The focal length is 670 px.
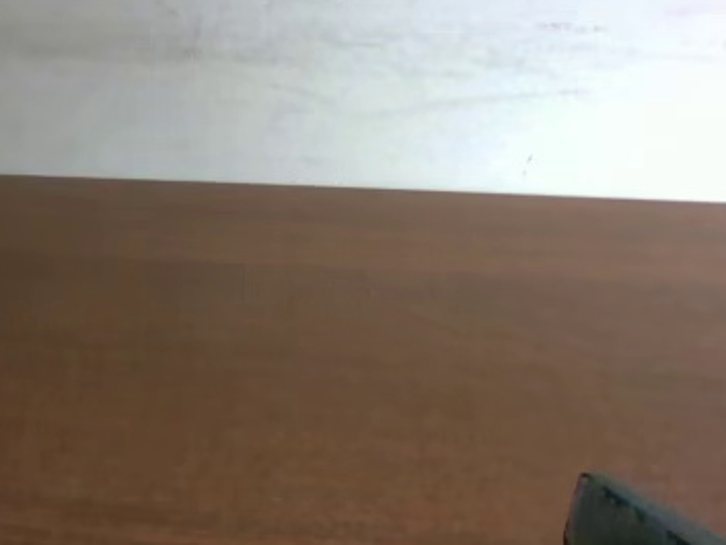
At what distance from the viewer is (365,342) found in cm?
42.2

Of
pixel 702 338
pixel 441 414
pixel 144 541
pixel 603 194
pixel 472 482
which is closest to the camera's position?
pixel 144 541

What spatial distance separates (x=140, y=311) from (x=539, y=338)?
0.841 ft

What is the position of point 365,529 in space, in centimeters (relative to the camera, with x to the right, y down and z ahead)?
(0.0, 11.4, 30.0)

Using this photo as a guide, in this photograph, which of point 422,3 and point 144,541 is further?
point 422,3

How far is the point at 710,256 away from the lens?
55.4 centimetres

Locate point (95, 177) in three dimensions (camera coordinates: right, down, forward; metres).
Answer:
(-0.258, -0.092, 0.613)

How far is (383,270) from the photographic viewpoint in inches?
19.71

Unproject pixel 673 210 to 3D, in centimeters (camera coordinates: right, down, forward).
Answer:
(26.2, -5.3, 62.4)

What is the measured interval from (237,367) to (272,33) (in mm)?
305

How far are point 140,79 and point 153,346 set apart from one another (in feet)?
0.931

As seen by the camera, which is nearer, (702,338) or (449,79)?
(702,338)

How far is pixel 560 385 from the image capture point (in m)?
0.401

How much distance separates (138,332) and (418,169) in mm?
312

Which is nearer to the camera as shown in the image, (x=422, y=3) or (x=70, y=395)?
(x=70, y=395)

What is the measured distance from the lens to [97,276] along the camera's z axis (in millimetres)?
462

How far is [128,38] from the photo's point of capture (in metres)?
0.551

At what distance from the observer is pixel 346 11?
548 mm

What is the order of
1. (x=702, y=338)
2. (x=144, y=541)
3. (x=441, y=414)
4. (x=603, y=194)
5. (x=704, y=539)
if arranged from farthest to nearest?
(x=603, y=194), (x=702, y=338), (x=441, y=414), (x=144, y=541), (x=704, y=539)

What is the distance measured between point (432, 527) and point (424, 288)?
205mm

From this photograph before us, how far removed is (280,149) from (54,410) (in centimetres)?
33.6

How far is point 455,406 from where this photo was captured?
37.8 cm

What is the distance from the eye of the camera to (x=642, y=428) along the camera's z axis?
376 mm
